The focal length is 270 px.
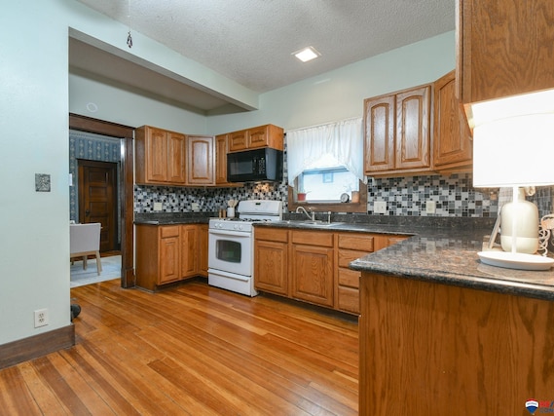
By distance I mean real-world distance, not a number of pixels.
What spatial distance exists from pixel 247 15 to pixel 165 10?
0.67 meters

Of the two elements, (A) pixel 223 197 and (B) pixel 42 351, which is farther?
(A) pixel 223 197

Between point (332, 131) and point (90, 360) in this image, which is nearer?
point (90, 360)

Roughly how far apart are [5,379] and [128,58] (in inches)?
104

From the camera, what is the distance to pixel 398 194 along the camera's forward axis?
279 centimetres

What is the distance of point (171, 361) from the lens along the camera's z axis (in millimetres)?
1806

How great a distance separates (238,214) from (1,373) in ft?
9.41

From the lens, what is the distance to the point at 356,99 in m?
3.05

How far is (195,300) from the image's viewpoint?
2.97 metres

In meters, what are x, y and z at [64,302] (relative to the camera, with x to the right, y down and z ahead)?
(-1.60, 0.71, 1.99)

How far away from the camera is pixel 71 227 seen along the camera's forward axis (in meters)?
3.86

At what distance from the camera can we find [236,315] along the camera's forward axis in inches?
102

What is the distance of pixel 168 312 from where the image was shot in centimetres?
264

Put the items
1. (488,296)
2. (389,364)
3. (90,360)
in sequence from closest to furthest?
(488,296) → (389,364) → (90,360)

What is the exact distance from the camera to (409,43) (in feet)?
8.85

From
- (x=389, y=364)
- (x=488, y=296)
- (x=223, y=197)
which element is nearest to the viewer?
(x=488, y=296)

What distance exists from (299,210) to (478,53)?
271cm

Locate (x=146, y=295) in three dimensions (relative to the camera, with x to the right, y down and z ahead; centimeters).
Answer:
(-156, 104, 315)

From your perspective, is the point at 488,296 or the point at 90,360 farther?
the point at 90,360

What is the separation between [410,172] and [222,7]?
2139 mm

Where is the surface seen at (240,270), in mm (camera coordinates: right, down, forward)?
(-444, 741, 3175)

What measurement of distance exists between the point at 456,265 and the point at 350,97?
2.66 metres

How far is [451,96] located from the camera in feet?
6.86
